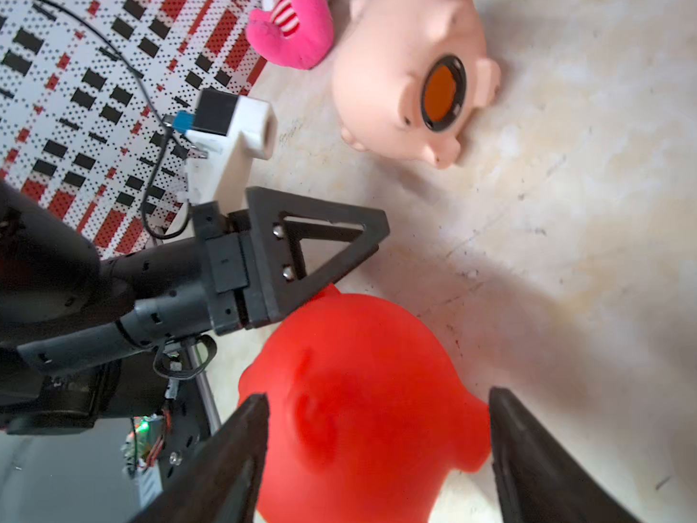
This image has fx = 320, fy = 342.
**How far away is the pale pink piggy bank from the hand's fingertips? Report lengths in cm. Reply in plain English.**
That's about 17.3 centimeters.

